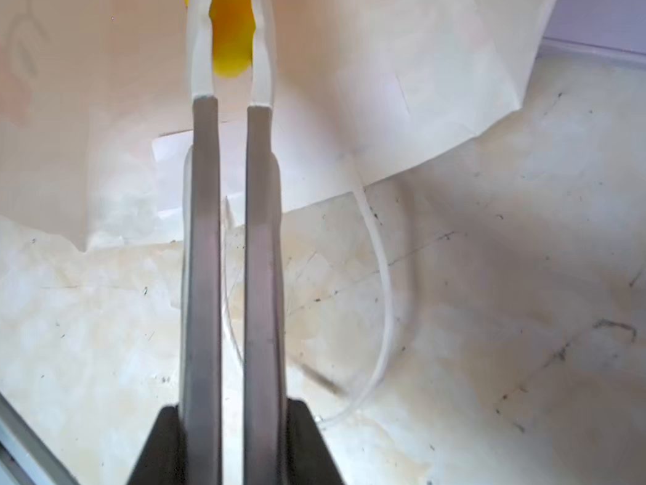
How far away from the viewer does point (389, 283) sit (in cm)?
20.6

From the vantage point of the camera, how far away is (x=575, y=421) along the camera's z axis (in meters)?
0.193

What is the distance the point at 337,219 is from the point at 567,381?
108 millimetres

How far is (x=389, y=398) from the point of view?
0.205 m

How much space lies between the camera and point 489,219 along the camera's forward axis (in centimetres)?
20.7

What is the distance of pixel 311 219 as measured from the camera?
222mm

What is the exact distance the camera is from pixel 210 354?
85 mm

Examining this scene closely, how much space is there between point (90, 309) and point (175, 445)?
0.201m

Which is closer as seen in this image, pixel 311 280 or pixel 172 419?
pixel 172 419

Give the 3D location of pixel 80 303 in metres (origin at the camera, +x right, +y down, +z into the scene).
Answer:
(-0.154, 0.037, 0.243)

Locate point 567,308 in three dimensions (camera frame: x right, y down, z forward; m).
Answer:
(0.094, 0.023, 0.198)

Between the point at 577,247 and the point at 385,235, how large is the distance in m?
0.074

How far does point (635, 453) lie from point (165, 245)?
218mm

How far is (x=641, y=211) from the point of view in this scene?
7.77 inches

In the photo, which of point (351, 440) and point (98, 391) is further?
point (98, 391)

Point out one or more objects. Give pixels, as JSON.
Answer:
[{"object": "loose cord handle", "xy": [388, 297]}]

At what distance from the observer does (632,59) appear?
0.200 m

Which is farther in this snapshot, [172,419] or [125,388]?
[125,388]
